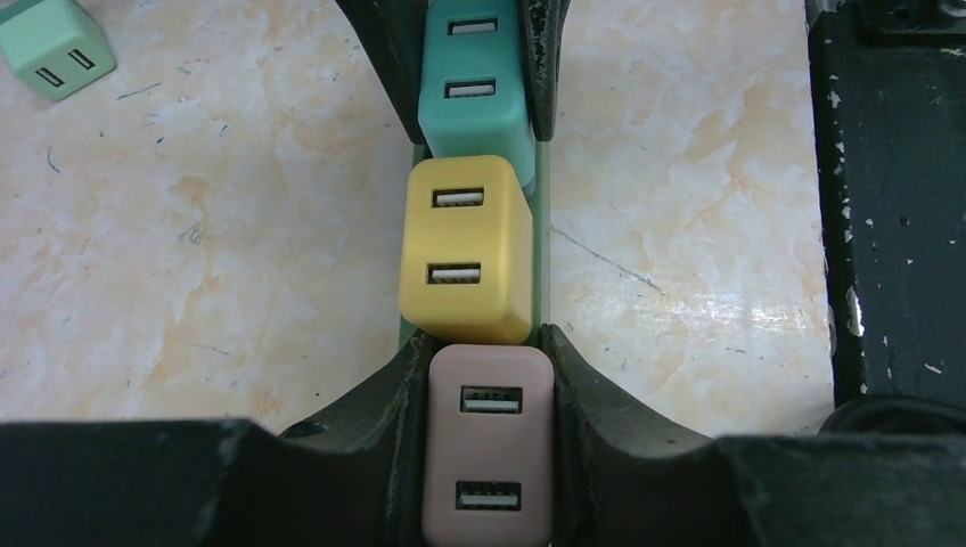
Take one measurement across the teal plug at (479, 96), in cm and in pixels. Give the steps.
Physical size ≈ 2.5 cm
Endpoints: (419, 96), (524, 96)
Size in the image = 524 − 419 = 105 px
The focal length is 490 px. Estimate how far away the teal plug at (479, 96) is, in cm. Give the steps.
Depth = focal length × physical size / size in the image = 490 × 2.5 / 105 = 11.7 cm
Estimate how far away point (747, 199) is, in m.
0.198
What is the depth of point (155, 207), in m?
0.232
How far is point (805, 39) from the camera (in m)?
0.222
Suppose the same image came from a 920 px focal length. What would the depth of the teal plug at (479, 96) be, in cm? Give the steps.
Depth = focal length × physical size / size in the image = 920 × 2.5 / 105 = 21.9 cm
